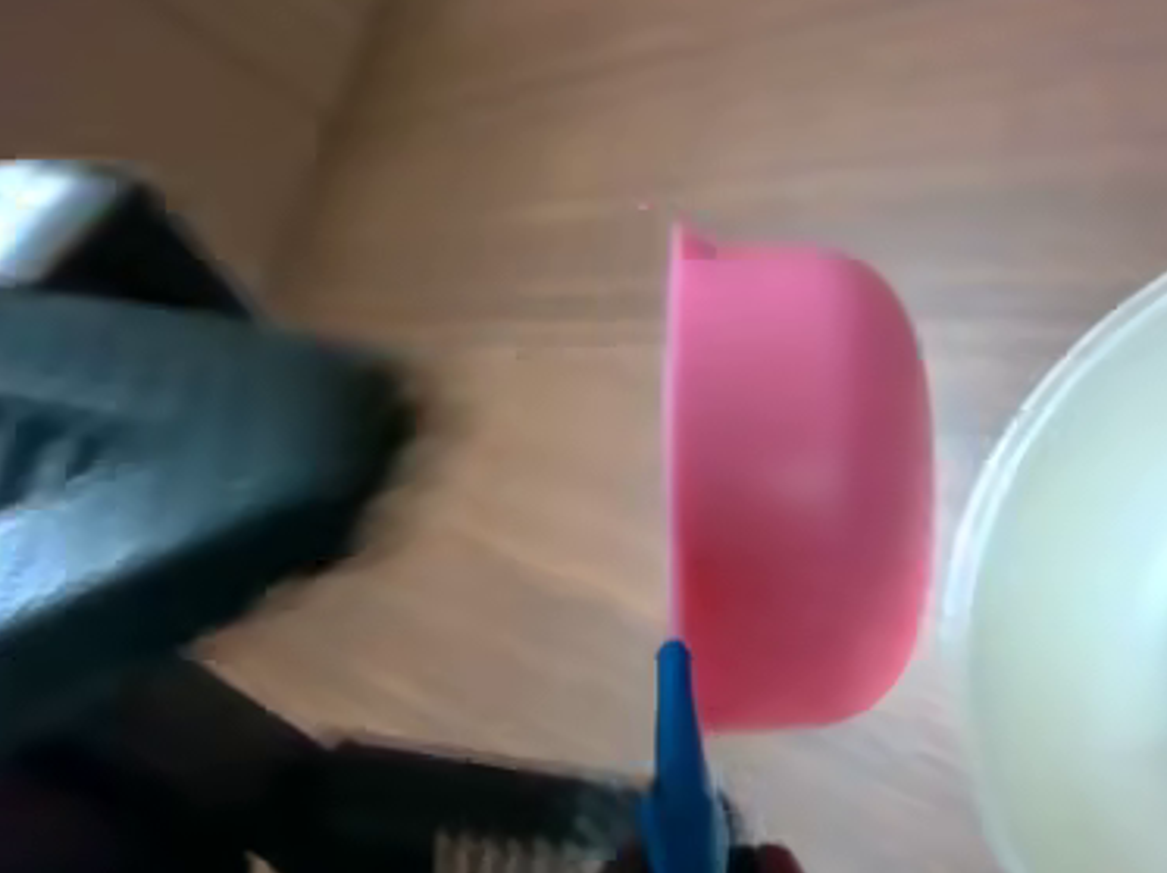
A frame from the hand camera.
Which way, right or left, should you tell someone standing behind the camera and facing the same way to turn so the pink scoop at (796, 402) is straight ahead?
right
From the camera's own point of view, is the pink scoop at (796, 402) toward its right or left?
right
